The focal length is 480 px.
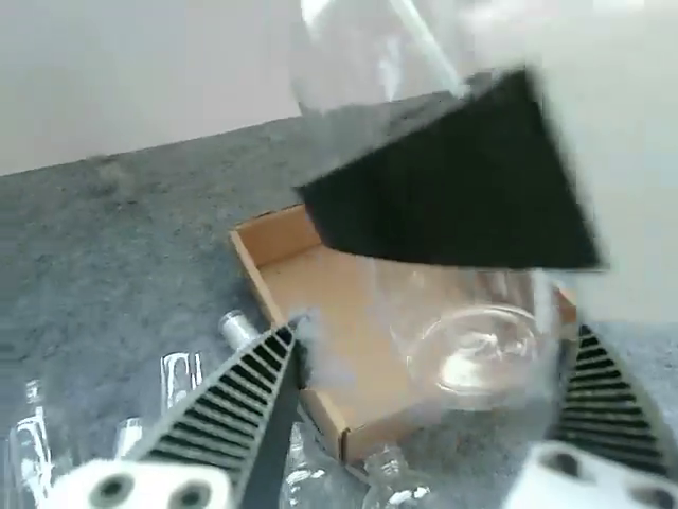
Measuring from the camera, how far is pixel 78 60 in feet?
1.234

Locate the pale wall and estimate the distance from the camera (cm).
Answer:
[127, 74], 39.6 cm

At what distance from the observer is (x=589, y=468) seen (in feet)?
0.238

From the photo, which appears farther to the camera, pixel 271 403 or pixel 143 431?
pixel 143 431

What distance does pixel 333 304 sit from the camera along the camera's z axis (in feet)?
1.014

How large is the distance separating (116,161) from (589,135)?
1.445 feet

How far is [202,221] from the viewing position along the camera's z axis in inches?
14.51

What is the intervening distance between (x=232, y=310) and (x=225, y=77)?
8.96 inches

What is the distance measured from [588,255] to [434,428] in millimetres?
219

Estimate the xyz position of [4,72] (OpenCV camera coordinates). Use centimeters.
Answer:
(-25.3, -13.8, 36.3)

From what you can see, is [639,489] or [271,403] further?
[271,403]

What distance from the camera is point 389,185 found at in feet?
0.247

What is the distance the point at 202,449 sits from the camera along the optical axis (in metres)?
0.085

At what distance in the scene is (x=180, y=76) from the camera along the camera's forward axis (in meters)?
0.411

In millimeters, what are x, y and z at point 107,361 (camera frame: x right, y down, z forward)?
(-136, 63, 283)

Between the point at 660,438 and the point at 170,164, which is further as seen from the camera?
the point at 170,164

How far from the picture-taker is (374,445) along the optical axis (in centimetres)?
23.9

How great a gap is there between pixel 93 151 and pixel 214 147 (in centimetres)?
10.4
